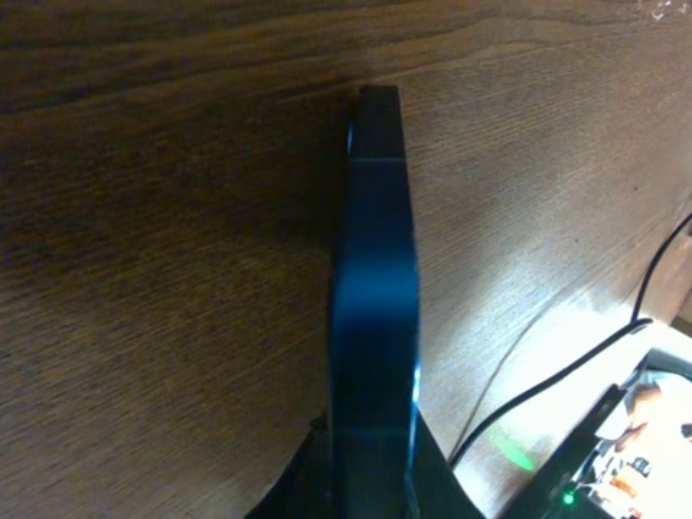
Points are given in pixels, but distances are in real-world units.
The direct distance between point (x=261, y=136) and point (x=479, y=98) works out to 7 cm.
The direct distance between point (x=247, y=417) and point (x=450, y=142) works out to 9 cm.
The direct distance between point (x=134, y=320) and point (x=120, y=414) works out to 2 cm.
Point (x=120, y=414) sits 10 cm from the camera.
